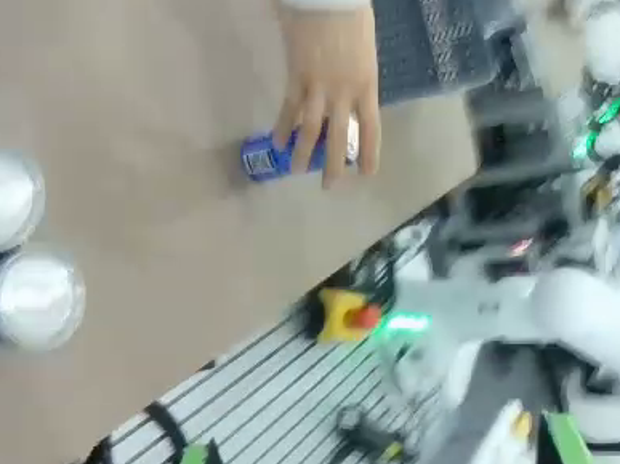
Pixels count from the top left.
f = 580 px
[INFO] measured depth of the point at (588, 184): 2.666 m.
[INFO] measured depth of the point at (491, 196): 3.045 m.
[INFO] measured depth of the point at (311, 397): 0.879 m.
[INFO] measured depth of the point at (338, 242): 0.742 m.
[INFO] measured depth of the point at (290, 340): 0.860 m.
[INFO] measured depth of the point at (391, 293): 1.028 m.
